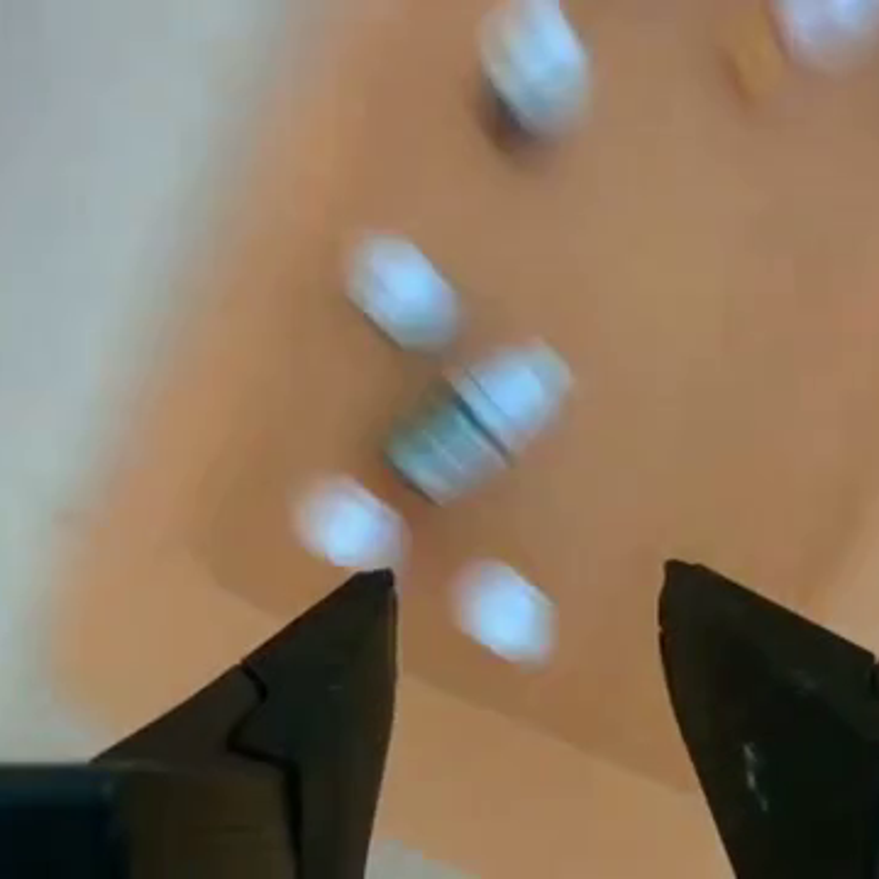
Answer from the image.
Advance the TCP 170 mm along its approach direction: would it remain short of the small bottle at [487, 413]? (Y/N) N
